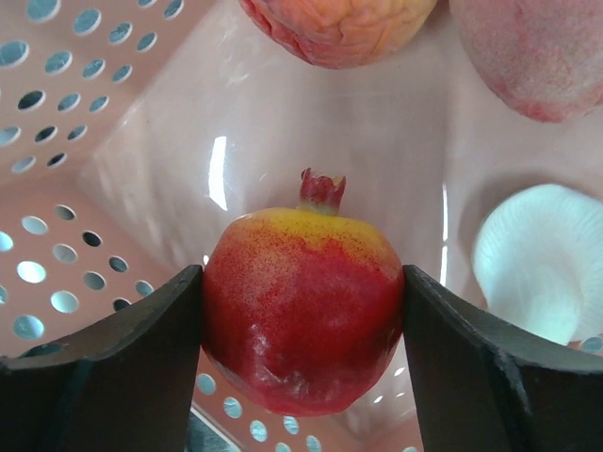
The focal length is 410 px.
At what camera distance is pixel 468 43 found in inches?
4.48

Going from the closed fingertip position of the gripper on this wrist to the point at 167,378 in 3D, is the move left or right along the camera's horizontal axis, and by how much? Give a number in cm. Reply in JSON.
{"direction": "left", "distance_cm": 3.5}

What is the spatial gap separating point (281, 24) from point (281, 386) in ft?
0.338

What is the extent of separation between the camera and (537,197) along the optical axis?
153mm

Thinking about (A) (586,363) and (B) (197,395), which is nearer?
(A) (586,363)

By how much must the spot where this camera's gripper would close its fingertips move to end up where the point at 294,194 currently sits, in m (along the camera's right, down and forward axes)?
(-0.004, -0.031, 0.027)

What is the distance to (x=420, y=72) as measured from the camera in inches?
6.14

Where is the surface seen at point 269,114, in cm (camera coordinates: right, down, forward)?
(-1.3, -4.6, 16.8)

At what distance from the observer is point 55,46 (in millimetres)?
112

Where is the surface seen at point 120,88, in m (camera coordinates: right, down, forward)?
(-0.069, -0.053, 0.156)

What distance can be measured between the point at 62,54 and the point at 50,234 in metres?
0.067

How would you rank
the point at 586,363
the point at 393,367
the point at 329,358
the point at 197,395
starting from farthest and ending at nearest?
1. the point at 393,367
2. the point at 197,395
3. the point at 329,358
4. the point at 586,363

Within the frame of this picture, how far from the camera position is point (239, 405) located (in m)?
0.163

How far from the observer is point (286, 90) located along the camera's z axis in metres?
0.165

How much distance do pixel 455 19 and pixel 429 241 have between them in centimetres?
8.9

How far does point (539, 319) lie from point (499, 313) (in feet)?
0.044

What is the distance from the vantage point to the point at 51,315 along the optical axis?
0.428 ft

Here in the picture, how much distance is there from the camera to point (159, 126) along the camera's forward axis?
0.176m

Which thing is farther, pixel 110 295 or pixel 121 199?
pixel 121 199

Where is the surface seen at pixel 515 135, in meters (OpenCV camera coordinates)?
(0.084, -0.035, 0.157)

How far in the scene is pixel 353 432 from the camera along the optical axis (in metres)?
0.204

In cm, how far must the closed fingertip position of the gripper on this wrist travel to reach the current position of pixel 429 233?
6.0

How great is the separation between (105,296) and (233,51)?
0.353ft

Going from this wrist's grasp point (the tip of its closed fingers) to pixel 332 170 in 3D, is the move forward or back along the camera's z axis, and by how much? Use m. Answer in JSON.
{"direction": "forward", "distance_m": 0.022}

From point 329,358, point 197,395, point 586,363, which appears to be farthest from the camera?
point 197,395

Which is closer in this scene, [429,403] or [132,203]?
[429,403]

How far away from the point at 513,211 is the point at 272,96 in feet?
0.345
